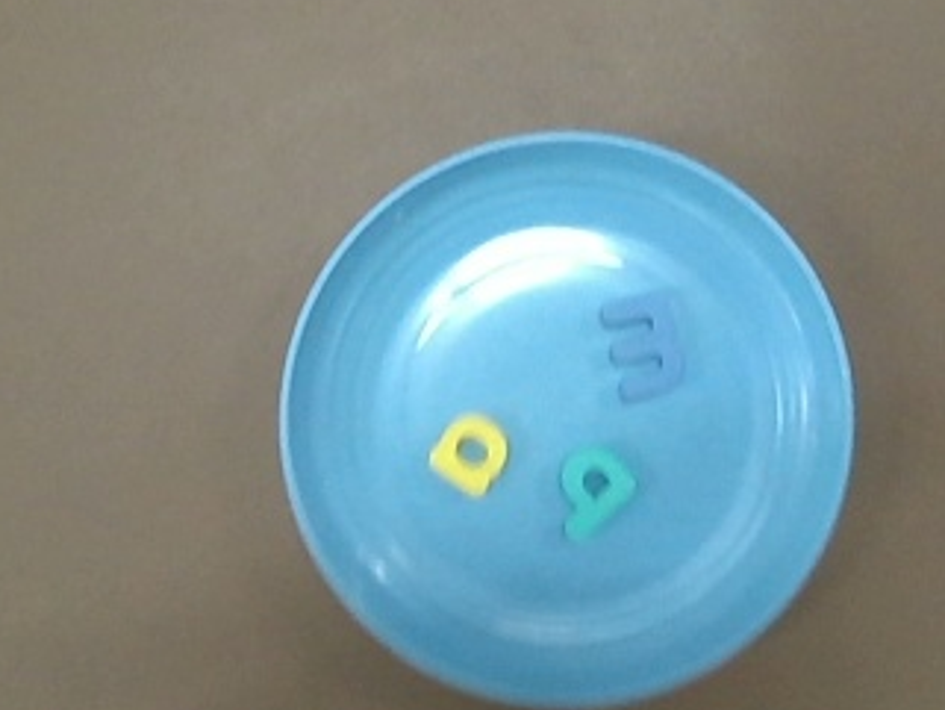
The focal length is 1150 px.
The true width of the blue plate is 7.8 inches.
The distance from the camera to the blue plate is 16.2 inches.
